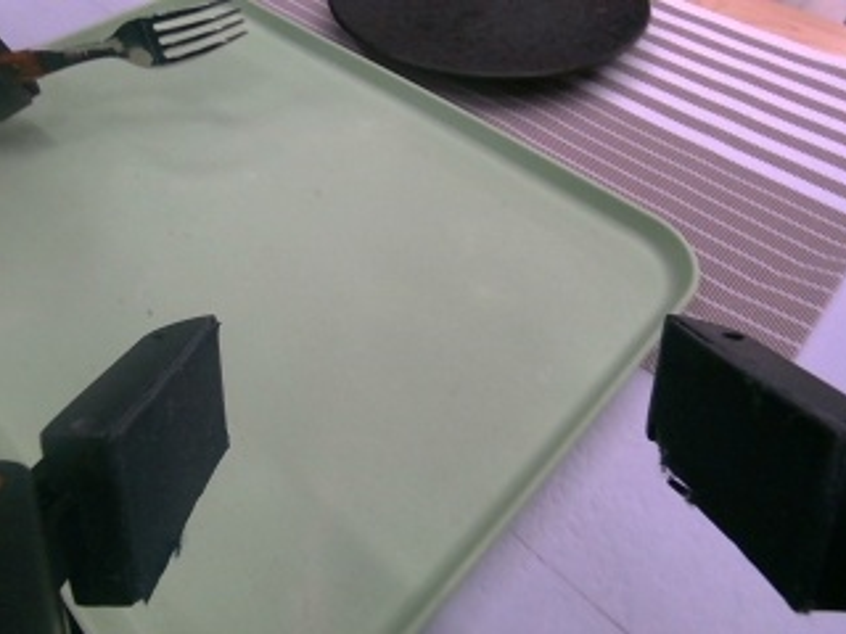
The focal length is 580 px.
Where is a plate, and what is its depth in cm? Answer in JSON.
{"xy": [487, 30], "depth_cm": 36.8}
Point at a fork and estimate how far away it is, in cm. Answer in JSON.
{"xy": [93, 54], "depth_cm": 31.1}
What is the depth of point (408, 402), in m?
0.217
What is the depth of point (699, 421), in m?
0.087
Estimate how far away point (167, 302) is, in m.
0.245
